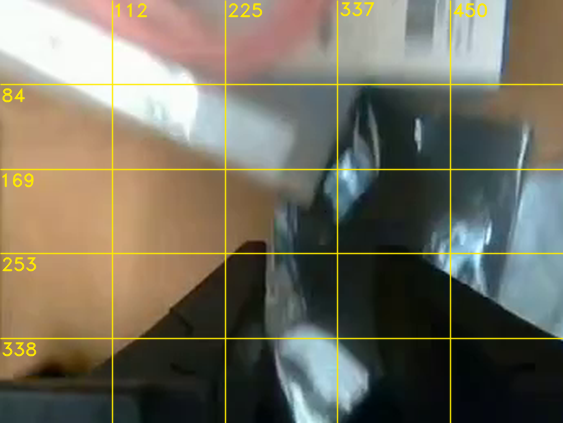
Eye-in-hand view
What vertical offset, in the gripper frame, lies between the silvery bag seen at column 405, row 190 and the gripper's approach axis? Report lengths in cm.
0.3 up
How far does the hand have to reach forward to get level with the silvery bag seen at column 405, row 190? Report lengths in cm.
3.3
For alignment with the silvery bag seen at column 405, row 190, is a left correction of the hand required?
No.
